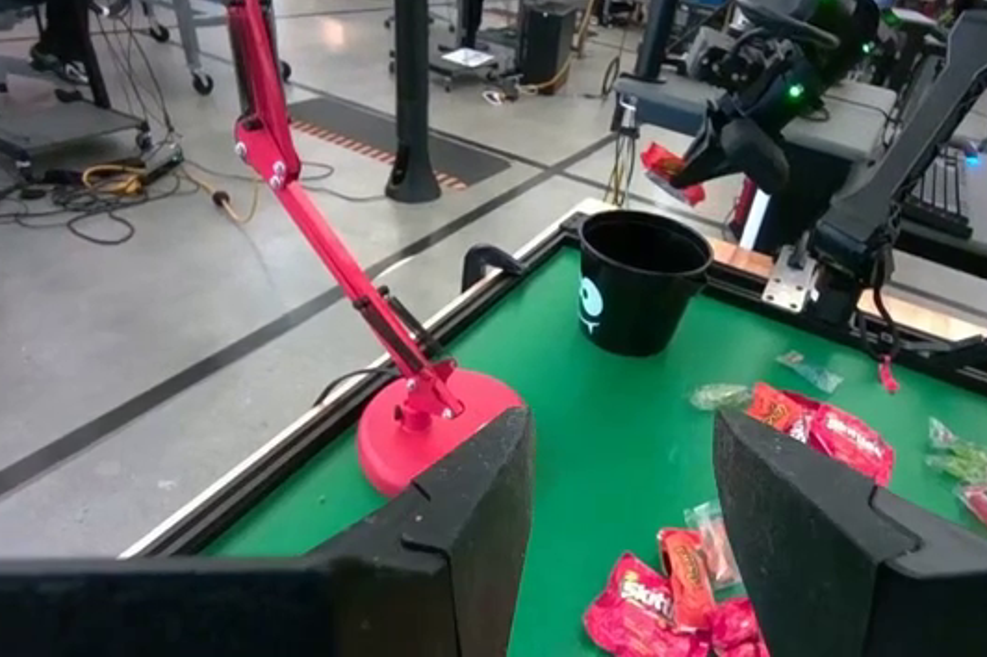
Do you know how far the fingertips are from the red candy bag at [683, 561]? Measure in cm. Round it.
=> 37 cm.
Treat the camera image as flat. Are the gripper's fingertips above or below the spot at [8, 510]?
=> Above.
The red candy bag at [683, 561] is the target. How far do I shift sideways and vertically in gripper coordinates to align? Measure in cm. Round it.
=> Right 7 cm; down 25 cm.
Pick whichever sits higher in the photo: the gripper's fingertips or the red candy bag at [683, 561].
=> The gripper's fingertips.
